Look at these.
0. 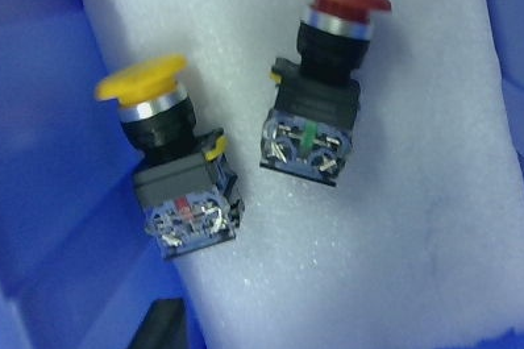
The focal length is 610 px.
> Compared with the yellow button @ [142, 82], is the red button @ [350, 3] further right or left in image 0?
right
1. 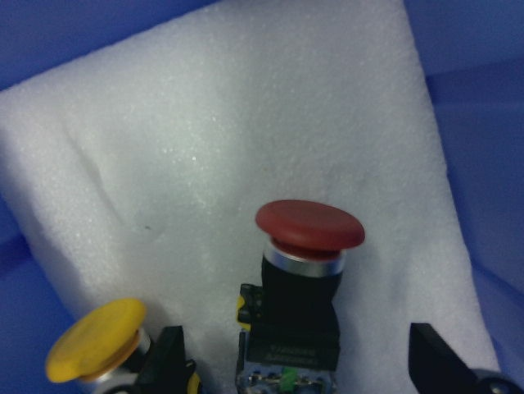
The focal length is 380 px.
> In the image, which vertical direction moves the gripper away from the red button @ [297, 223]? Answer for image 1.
down
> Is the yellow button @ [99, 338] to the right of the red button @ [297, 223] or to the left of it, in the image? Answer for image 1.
left
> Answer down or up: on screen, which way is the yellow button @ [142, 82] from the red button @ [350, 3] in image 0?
down
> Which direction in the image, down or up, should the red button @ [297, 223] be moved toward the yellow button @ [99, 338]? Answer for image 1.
down
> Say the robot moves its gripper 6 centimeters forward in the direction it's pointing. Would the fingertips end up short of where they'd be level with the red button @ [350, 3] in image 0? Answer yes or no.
Yes.
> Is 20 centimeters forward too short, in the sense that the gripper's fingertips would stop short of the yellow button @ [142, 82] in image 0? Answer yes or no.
No.
